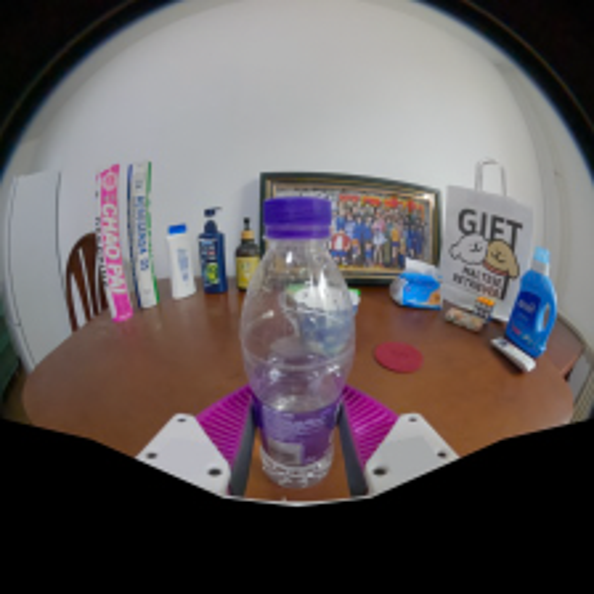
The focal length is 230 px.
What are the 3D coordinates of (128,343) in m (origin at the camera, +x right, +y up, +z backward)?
(-0.337, -0.095, -0.360)

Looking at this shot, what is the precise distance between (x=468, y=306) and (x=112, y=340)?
2.952 feet

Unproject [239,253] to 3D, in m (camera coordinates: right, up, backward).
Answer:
(-0.158, 0.115, -0.606)

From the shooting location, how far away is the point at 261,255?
2.198 feet

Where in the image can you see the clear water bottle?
(295, 346)

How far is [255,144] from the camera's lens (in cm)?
63.7

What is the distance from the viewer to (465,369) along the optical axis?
1.002ft

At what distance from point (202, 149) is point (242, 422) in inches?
32.78

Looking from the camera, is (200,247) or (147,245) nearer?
(147,245)

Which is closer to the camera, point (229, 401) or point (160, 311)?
point (229, 401)

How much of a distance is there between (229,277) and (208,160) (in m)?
0.42

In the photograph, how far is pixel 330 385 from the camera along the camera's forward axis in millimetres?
102

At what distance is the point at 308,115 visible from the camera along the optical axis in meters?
0.60

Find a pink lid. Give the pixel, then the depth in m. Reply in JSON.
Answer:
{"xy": [399, 354], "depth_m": 0.367}

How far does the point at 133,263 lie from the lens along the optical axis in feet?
1.55

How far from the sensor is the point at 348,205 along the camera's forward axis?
664 mm

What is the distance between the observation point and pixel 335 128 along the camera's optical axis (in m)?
0.62

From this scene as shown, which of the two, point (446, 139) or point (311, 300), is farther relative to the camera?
point (446, 139)

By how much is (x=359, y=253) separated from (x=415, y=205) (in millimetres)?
269

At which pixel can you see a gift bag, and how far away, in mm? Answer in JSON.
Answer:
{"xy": [486, 245], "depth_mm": 458}
